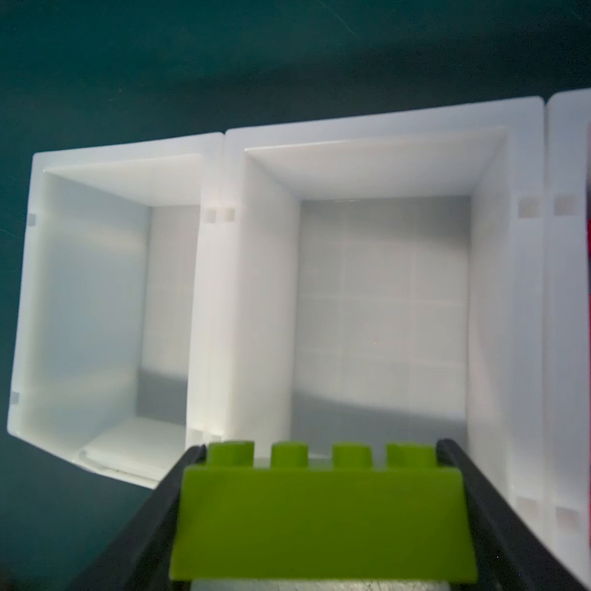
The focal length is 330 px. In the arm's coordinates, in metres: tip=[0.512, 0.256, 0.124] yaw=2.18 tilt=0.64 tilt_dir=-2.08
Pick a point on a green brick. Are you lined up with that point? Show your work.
Green brick: pixel (346, 520)
Spot straight below the gripper: (322, 474)
Offset right in the picture ≈ 0.011 m
Offset up in the picture ≈ 0.001 m
Picture right, in the arm's axes = (cos(yaw), sin(yaw)) = (cos(2.18), sin(2.18)) = (-0.572, 0.820)
Picture up, in the arm's axes = (-sin(yaw), cos(yaw)) = (-0.820, -0.572)
Move = offset right × picture right + offset up × picture up = 0.011 × (-0.572, 0.820) + 0.001 × (-0.820, -0.572) = (-0.007, 0.008) m
Target = tip + move = (0.512, 0.256) + (-0.007, 0.008) = (0.505, 0.264) m
Length of the move = √((-0.007)² + 0.008²) = 0.011 m
Lined up (within 0.02 m)? 0.011 < 0.02, so yes
